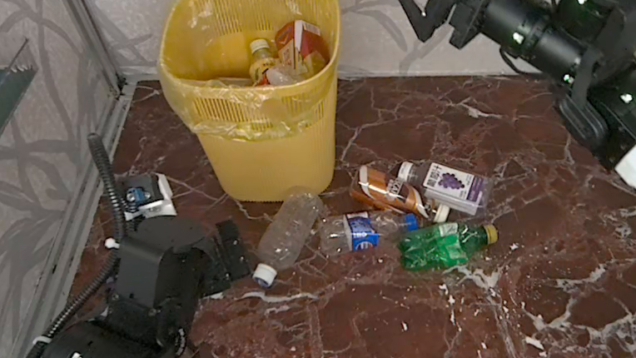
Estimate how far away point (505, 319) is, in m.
0.916
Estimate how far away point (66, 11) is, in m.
1.092
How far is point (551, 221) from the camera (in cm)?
101.9
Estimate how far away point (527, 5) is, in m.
0.554
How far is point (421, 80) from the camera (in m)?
1.231
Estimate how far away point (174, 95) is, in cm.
82.1
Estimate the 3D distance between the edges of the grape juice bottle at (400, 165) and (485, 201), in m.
0.153
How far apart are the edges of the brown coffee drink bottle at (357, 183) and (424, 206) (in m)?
0.115
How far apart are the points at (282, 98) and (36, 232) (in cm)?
51.8
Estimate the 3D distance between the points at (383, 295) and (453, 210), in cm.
18.4
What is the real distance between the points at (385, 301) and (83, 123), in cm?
68.3
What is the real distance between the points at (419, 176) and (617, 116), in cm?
56.4
